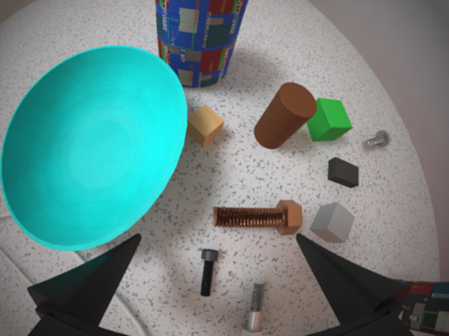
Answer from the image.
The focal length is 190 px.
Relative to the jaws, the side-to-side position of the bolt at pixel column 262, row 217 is 3.1 cm to the right.
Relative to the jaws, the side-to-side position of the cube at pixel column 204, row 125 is 1.0 cm to the left.
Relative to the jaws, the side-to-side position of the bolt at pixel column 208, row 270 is 0.8 cm to the left.
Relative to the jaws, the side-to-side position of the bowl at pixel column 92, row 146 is 11.0 cm to the left.
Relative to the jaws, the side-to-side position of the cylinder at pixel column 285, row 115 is 4.7 cm to the right.
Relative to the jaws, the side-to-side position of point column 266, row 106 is 5.0 cm to the right.
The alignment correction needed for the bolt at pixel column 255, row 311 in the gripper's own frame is 2.8 cm to the right and 6.4 cm down.
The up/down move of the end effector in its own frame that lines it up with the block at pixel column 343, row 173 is 3.2 cm up.
